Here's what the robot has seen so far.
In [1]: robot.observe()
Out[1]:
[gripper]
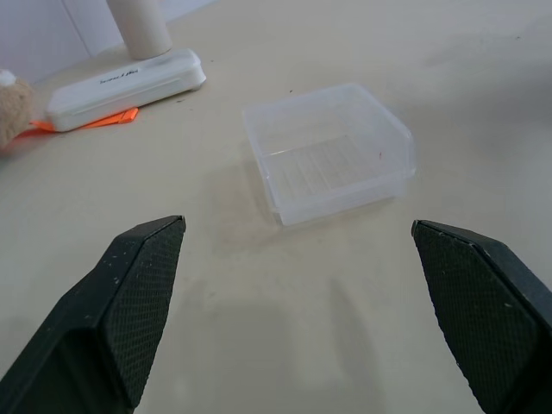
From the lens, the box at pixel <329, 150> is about 28.9 centimeters away.
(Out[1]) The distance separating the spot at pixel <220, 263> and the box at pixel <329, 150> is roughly 13.5 centimeters.
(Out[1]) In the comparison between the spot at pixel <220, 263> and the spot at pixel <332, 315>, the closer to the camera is the spot at pixel <332, 315>.
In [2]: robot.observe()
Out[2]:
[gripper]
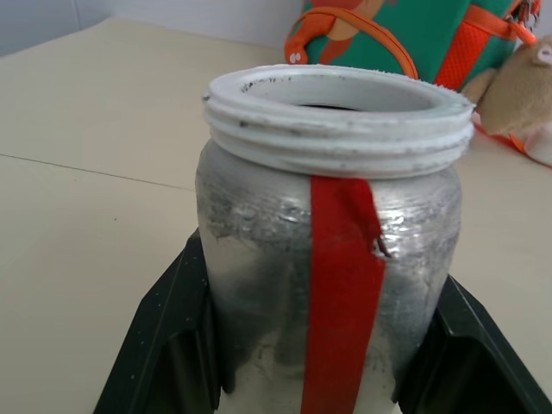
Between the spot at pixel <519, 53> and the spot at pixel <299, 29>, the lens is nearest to the spot at pixel <519, 53>.
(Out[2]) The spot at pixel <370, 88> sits 6.9 centimeters from the camera.
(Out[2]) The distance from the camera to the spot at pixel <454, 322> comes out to 6.0 centimeters.
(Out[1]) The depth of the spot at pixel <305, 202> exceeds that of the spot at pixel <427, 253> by 13.2 centimeters.
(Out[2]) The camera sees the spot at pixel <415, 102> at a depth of 6.6 centimeters.
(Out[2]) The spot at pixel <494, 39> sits 29.2 centimeters from the camera.
